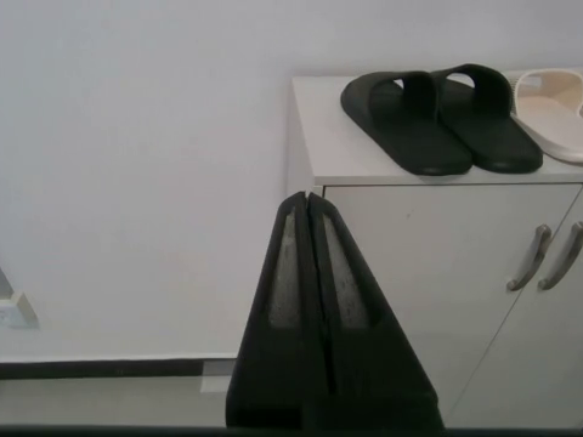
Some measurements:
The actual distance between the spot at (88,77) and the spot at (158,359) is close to 23.3 inches.
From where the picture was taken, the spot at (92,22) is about 18.1 inches away.
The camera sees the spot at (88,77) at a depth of 19.4 inches.
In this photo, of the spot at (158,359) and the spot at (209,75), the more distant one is the spot at (158,359).
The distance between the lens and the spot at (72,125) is 20.6 inches.
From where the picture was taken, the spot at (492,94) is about 15.9 inches away.
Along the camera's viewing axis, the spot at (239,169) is 23.1 inches out.
